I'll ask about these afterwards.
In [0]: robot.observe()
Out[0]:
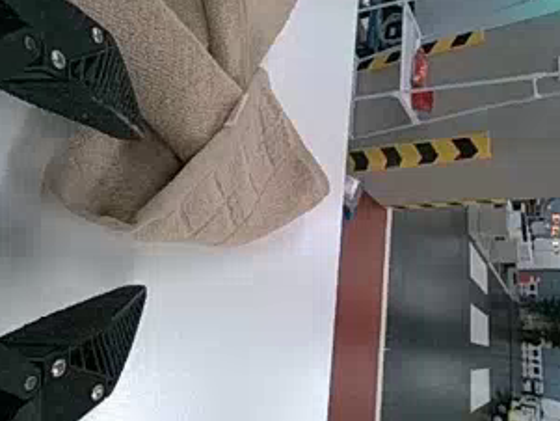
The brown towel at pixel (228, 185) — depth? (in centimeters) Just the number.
27.2
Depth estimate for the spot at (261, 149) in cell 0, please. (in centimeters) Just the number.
29.2
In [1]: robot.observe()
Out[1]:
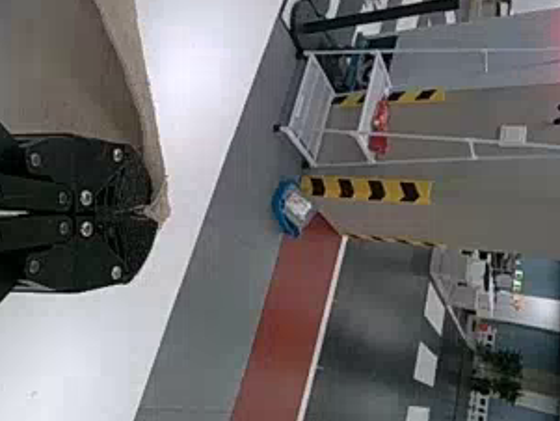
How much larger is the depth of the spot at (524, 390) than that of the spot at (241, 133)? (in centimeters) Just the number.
958.5
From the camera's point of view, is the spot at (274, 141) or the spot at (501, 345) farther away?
spot at (501, 345)
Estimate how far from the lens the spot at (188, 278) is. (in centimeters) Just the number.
176.7
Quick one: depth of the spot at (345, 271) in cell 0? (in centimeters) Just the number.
233.7
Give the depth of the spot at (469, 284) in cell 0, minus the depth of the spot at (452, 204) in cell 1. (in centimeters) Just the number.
362.3
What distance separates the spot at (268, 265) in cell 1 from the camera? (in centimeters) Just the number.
230.7
